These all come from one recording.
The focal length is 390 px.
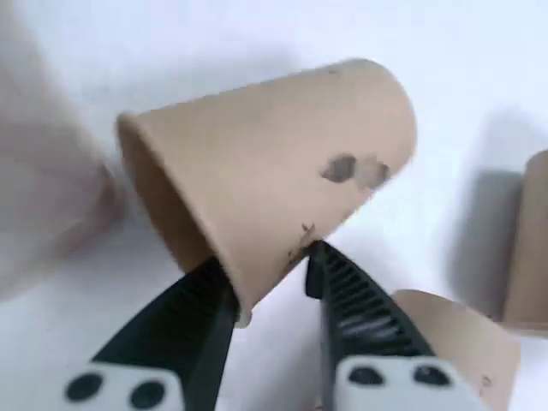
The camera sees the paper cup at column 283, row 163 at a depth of 11 centimeters.
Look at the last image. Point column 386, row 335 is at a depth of 9 centimeters.
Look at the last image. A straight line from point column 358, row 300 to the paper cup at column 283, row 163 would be 4 centimeters long.
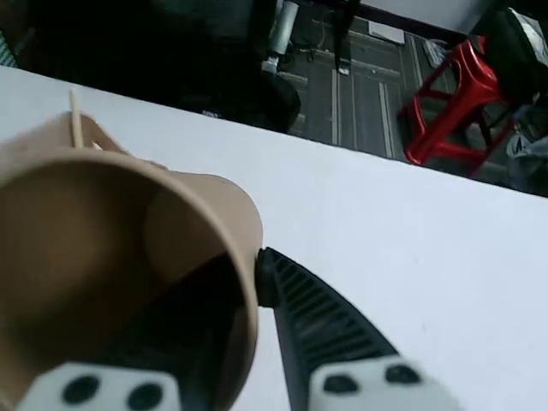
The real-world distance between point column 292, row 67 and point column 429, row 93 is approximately 64 centimeters.
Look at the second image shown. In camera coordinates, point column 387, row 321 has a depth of 41 centimeters.
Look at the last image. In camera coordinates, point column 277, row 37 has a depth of 82 centimeters.
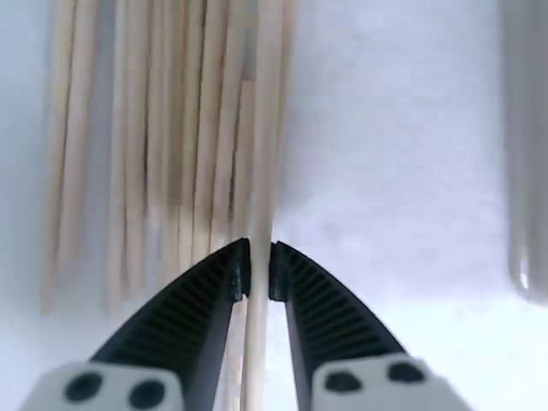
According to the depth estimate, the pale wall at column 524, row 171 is 12 centimeters from the camera.
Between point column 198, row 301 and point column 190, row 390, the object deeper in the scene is point column 198, row 301.
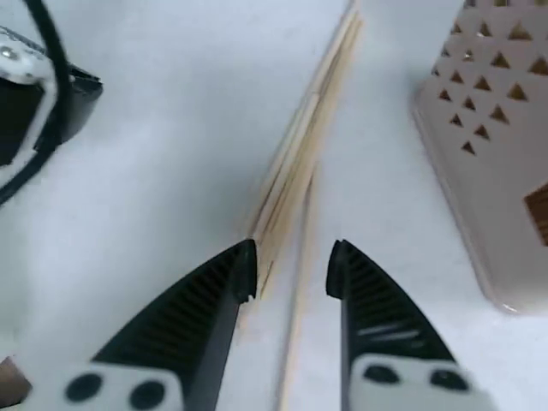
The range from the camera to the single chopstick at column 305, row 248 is 21 centimeters.
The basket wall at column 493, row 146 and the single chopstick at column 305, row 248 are 10 centimeters apart.
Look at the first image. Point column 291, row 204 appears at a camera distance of 11 centimeters.
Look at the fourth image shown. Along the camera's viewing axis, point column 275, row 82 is 25 centimeters out.
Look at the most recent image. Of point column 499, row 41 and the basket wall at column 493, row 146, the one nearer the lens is point column 499, row 41.
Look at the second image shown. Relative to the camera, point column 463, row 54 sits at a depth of 151 centimeters.
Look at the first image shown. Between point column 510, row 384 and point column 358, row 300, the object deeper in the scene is point column 510, row 384.
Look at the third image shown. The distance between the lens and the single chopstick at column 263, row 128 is 12 centimeters.
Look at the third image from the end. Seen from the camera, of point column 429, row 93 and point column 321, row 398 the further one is point column 429, row 93.
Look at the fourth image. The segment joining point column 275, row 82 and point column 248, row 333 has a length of 15 centimeters.
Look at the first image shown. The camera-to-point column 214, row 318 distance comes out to 10 centimeters.
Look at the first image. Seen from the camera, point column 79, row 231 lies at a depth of 14 centimeters.
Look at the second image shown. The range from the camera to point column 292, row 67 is 180 centimeters.
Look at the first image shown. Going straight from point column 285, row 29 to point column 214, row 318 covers 14 centimeters.
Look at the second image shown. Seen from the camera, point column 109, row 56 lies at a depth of 76 centimeters.
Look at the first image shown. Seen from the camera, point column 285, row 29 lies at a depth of 18 centimeters.
